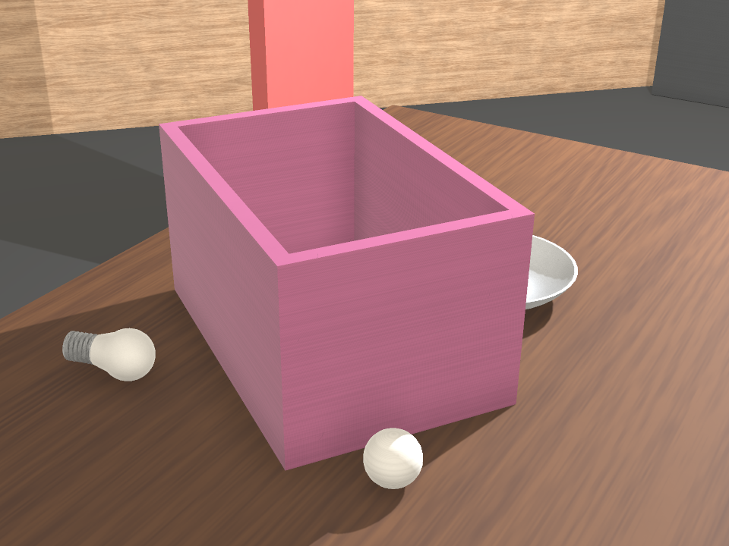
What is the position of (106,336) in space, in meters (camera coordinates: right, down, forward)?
(-0.213, 0.052, 0.815)

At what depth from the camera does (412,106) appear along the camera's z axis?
3.668 m

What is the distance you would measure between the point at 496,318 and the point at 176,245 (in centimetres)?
32.7

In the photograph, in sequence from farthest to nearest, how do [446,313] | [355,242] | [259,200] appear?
[259,200] → [446,313] → [355,242]

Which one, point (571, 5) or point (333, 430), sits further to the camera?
point (571, 5)

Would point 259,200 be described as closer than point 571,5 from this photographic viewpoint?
Yes

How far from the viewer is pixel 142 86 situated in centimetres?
338.5

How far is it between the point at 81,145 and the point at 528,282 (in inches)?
102.25

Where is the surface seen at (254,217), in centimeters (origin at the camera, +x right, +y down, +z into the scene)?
(-7.9, -4.0, 71.1)

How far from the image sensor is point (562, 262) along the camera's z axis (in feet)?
3.186

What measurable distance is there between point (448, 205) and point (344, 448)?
0.217 m

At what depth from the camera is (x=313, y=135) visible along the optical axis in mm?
940

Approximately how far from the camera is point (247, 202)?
3.088 feet

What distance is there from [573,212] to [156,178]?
6.949 ft

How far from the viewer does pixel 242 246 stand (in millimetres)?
711

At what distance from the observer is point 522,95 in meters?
3.784

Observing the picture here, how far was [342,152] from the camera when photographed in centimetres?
96.2
